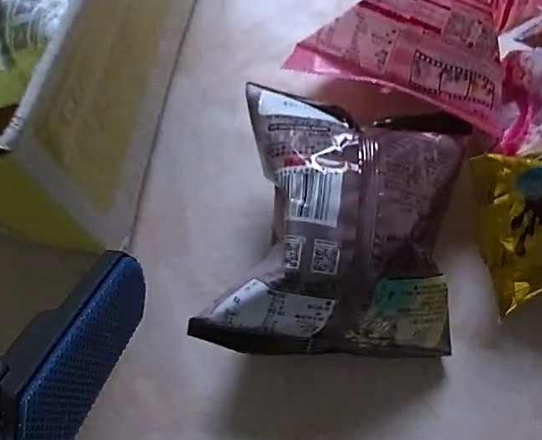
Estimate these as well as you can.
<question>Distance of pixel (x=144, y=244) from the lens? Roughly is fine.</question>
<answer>28 cm</answer>
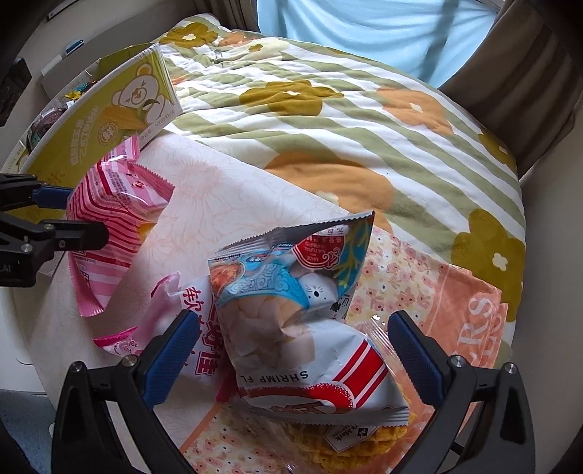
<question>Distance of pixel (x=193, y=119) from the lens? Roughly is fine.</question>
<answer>51 cm</answer>
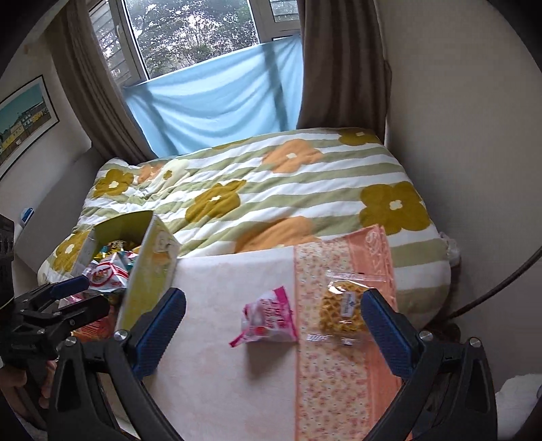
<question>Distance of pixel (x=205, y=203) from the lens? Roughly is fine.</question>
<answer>86 cm</answer>
